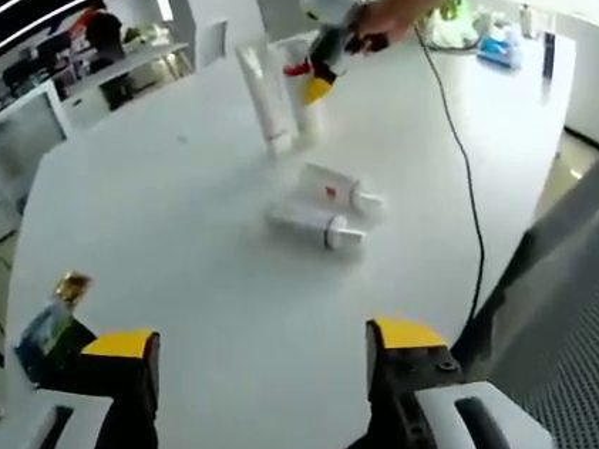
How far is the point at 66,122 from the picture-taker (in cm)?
87.2

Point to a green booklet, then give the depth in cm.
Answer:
[49,334], 26.3 cm

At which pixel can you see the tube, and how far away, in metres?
(268, 103), 0.400 metres

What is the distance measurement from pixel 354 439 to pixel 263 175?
0.356 metres

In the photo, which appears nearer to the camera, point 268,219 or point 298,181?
point 268,219

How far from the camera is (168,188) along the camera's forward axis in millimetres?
453

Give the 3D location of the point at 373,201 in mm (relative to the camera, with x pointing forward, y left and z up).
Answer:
(333, -83, 25)

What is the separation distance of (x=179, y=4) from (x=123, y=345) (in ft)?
10.301

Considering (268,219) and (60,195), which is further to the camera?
(60,195)

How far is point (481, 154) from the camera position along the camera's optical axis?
0.383 m

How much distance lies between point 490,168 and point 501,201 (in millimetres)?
67

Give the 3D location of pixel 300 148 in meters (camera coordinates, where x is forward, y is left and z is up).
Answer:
(0.469, -0.003, 0.120)

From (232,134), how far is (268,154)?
0.123 metres

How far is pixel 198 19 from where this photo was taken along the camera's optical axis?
2.170 m

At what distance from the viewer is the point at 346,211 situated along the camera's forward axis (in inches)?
13.83

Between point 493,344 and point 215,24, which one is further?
point 215,24

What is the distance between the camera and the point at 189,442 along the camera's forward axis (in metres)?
0.188

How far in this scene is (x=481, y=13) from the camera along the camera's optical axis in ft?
2.647

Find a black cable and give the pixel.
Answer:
(468, 175)

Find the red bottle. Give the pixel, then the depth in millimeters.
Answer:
(300,70), 388 millimeters

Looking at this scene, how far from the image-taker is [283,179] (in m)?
0.415
